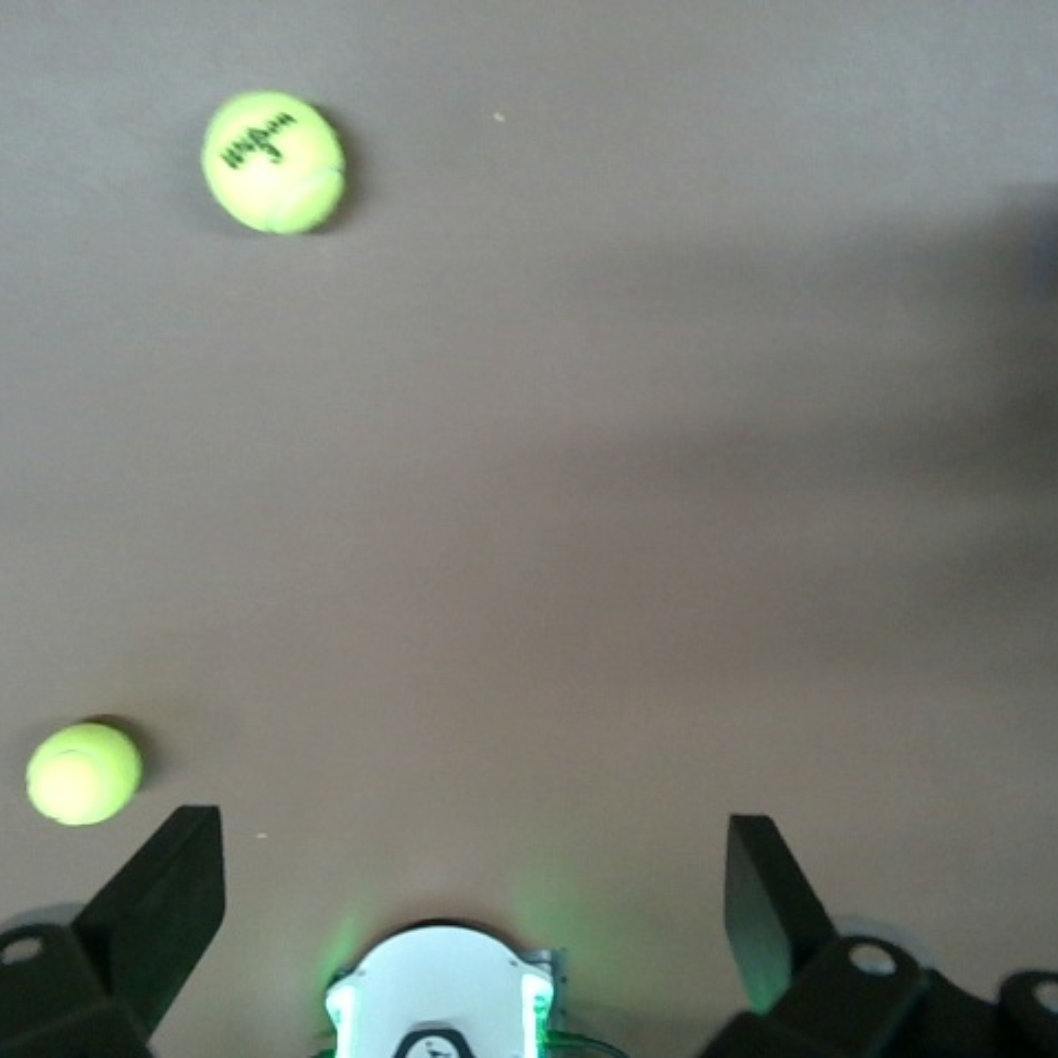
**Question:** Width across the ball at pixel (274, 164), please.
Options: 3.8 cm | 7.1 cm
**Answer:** 7.1 cm

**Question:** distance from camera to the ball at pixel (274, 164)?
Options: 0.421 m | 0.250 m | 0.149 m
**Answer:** 0.421 m

